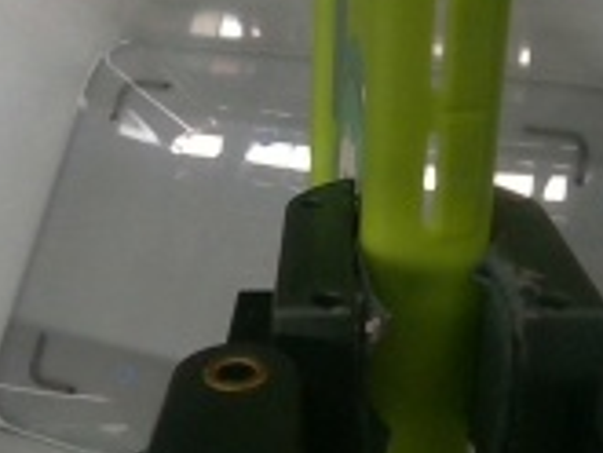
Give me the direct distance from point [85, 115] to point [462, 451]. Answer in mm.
275
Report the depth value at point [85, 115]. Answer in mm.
334
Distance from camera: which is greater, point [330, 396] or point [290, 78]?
point [290, 78]
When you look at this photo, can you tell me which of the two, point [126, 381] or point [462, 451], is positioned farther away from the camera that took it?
point [126, 381]
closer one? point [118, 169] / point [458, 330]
point [458, 330]
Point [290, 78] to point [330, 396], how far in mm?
242
